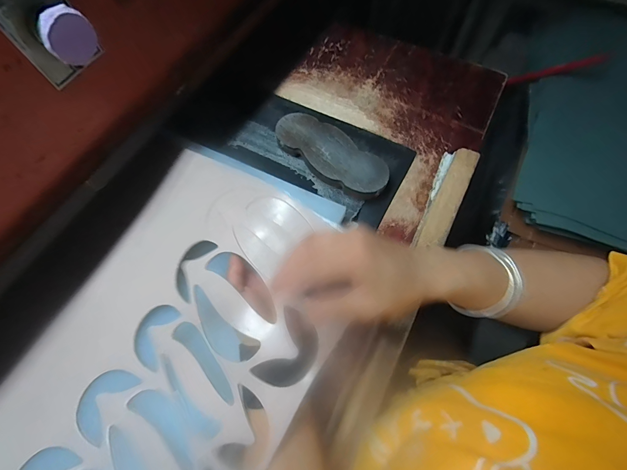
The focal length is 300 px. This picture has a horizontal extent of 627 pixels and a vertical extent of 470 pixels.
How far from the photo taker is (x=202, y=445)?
0.876 ft

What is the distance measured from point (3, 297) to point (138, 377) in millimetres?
164

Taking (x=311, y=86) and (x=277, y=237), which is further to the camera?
(x=311, y=86)

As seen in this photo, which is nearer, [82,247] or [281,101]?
[82,247]

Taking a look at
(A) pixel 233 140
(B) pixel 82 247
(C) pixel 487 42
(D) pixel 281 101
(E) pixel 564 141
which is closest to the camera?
(B) pixel 82 247

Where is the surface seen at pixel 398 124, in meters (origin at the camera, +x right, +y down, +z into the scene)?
(0.147, -0.191, 0.512)

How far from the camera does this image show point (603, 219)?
3.544 ft

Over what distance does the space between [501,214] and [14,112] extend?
956 millimetres

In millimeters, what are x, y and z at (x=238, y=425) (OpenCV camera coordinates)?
(-65, 164, 255)

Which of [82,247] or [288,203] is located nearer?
[288,203]

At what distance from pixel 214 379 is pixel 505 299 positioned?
26.5 cm

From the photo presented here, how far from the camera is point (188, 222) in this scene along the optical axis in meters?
0.34

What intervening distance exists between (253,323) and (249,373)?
0.136 feet

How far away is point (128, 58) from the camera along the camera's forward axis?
1.042ft

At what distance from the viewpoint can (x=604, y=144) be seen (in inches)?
39.01

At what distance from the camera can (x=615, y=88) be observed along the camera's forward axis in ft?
3.03

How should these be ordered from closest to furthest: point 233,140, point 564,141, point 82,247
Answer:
point 82,247, point 233,140, point 564,141

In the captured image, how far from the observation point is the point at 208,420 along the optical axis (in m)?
0.27

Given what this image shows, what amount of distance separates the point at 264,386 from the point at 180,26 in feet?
1.34

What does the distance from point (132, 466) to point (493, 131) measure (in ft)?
4.35

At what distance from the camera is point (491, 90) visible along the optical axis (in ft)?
1.80

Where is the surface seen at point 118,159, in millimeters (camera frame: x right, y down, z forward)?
(-228, -88, 347)

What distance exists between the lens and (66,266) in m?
0.38
